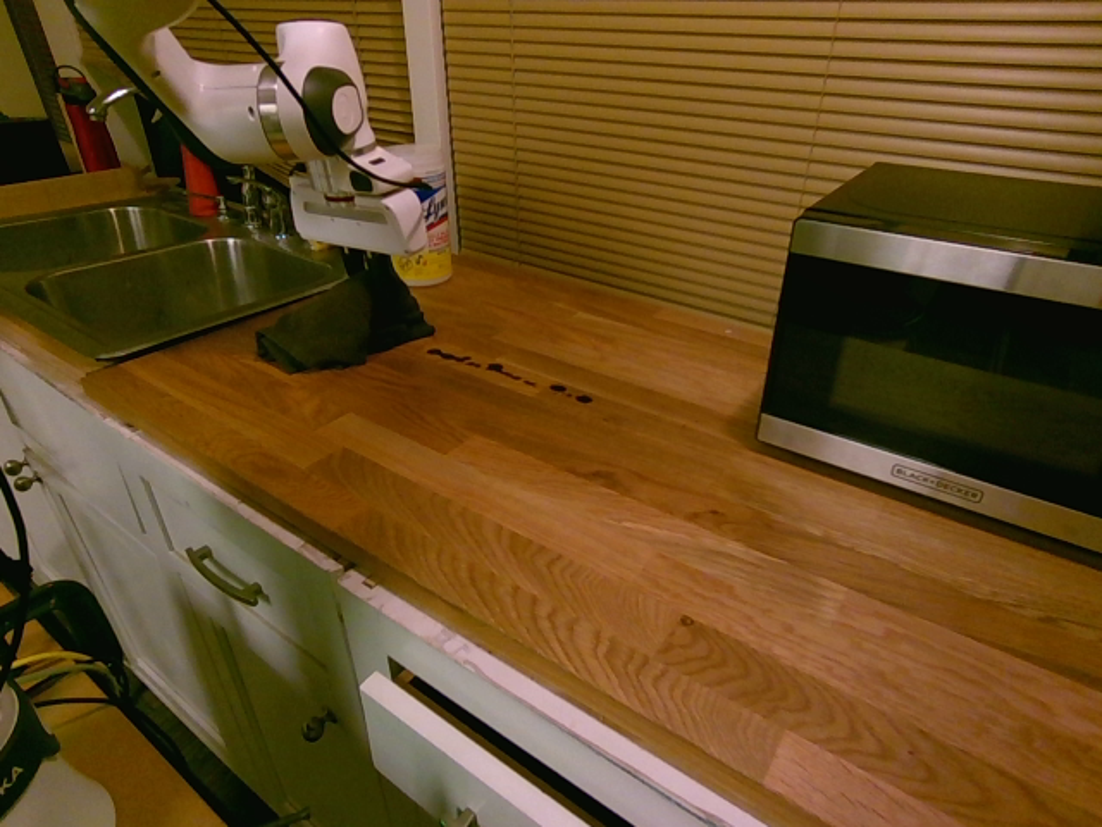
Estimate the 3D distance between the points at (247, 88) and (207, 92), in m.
0.041
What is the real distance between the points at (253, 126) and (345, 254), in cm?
22.9
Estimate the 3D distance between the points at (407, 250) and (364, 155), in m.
0.115
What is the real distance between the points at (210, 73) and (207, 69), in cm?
0.6
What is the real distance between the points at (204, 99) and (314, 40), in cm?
12.6
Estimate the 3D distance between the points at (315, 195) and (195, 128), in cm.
18.4
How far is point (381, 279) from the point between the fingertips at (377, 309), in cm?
5.6
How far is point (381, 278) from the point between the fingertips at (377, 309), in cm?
5.8
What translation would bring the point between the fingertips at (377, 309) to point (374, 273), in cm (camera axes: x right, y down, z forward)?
0.9, -3.9, -5.2
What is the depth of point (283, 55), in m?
0.679
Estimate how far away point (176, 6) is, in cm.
49.3
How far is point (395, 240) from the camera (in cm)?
81.4
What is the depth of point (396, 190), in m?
0.796
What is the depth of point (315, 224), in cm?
87.6
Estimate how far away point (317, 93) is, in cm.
66.2
